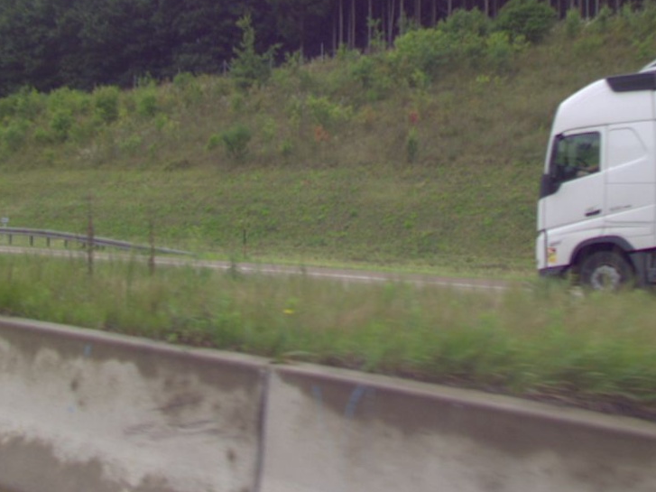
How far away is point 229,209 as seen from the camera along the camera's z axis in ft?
133

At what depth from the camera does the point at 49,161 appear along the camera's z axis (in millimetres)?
59604

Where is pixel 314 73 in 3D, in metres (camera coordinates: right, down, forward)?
(-0.98, -11.08, 58.86)

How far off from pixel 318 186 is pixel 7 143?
35.6m

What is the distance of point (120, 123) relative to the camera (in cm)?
6588

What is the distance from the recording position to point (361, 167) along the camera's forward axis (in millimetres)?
40243

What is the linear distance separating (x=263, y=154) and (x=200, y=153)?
7.11 meters

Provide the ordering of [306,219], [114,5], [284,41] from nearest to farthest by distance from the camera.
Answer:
[306,219], [284,41], [114,5]

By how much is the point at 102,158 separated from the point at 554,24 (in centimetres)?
2861

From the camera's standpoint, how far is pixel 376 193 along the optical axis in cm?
3670

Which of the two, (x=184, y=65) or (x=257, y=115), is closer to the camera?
(x=257, y=115)

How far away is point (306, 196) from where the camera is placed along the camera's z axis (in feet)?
127

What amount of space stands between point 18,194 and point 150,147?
29.4ft

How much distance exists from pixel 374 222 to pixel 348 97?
55.2 feet

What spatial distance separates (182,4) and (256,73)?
16.9m

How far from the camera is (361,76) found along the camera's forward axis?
51.7 meters

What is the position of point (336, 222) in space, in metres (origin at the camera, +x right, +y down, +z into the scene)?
(0.26, -0.92, 35.40)

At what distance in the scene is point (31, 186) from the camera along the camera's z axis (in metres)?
56.9

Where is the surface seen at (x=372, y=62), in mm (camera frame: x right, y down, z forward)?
(2511, -10366, 51671)

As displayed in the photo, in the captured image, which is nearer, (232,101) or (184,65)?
(232,101)

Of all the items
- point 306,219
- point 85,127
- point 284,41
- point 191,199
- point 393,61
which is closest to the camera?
point 306,219

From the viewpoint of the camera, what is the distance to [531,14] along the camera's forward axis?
1906 inches

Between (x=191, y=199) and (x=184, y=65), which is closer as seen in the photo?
(x=191, y=199)
